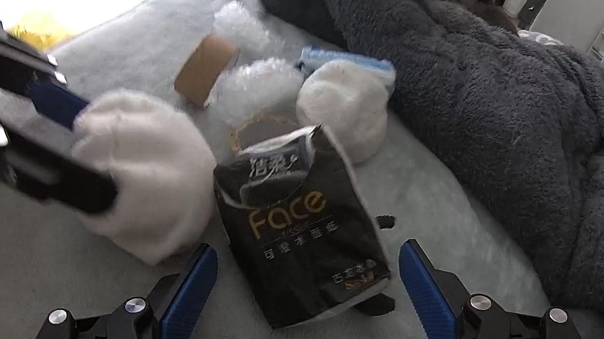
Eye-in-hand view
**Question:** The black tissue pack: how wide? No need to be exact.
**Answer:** 0.06 meters

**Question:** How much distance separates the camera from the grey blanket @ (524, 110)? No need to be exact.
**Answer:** 0.20 meters

